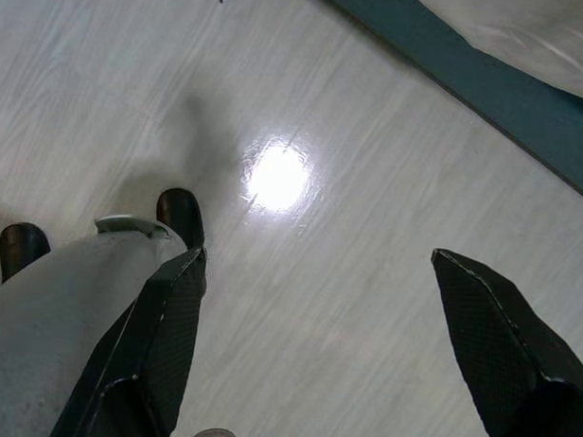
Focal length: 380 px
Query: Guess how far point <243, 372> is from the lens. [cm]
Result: 65.0 centimetres.
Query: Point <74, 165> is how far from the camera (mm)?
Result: 574 millimetres.
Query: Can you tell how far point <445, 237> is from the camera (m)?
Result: 0.647 metres.
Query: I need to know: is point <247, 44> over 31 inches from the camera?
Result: No.
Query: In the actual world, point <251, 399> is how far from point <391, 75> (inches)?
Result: 22.9 inches.
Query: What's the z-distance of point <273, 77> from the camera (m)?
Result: 0.585 metres.
